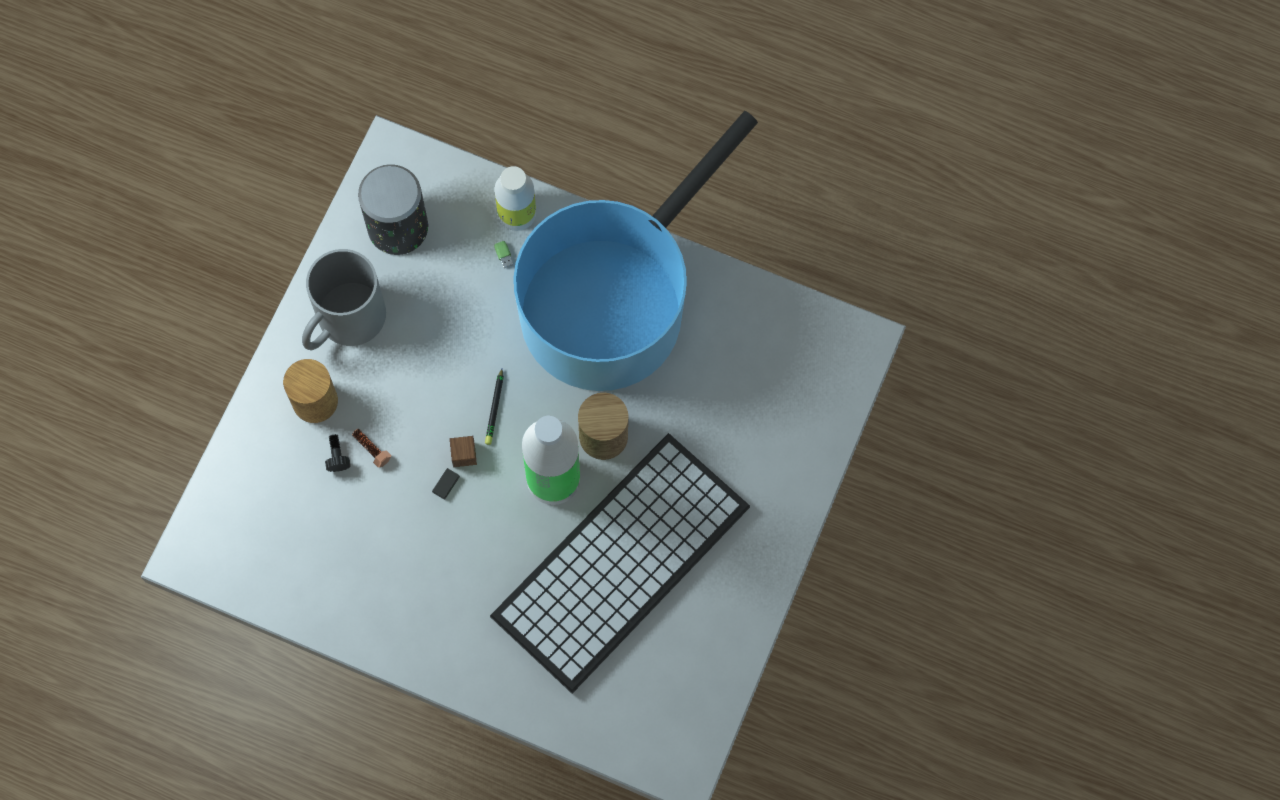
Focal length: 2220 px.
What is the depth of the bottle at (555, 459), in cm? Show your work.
True size ≈ 6.0 cm
Endpoints: (524, 462), (578, 458)
Size in pixels = √((578 − 524)² + (462 − 458)²) = 54 px
Depth = focal length × true size ÷ size in pixels = 2220 × 6.0 ÷ 54 = 246.7 cm
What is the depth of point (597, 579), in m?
2.551
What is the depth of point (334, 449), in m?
2.593
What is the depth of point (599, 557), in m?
2.562
